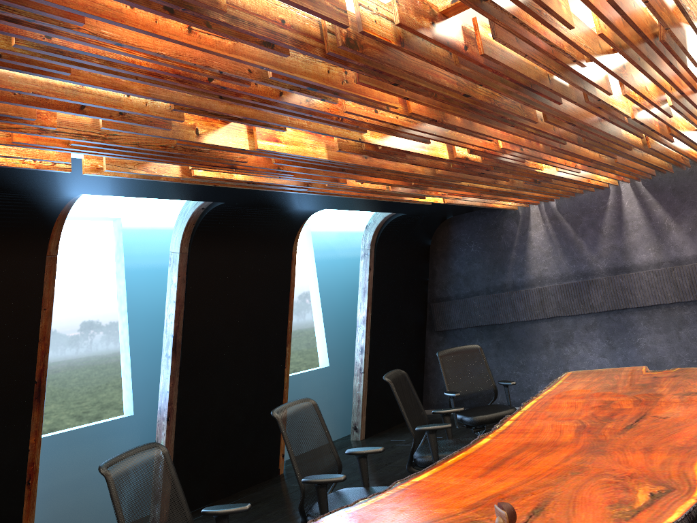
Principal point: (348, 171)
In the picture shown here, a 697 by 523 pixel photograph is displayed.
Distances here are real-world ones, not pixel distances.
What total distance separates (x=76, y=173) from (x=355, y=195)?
271cm

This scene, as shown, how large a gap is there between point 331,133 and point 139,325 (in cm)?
433

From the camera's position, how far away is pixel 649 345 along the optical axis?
7.82 metres

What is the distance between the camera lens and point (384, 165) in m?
5.07

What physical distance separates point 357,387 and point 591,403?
181 inches

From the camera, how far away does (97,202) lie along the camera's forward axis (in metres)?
6.95

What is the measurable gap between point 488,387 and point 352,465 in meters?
1.98

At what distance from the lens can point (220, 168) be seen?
14.1 ft

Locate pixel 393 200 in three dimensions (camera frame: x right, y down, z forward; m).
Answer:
(0.50, 0.32, 6.66)

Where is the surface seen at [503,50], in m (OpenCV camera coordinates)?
(0.82, -0.65, 3.18)

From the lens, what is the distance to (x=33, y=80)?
266 centimetres

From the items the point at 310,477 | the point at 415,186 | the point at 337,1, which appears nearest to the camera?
the point at 337,1

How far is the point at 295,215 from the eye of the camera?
7.14 metres

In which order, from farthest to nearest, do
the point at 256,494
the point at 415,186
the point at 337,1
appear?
the point at 256,494 > the point at 415,186 > the point at 337,1

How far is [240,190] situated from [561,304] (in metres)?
5.33

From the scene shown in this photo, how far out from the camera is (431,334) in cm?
987

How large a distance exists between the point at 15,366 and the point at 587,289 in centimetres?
698

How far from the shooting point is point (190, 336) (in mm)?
6304

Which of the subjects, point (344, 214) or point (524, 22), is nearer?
point (524, 22)

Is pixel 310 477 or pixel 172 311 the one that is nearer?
pixel 310 477

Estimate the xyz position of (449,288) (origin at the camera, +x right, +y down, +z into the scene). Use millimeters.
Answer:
(1650, 1900, 9742)

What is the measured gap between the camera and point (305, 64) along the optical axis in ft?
9.72
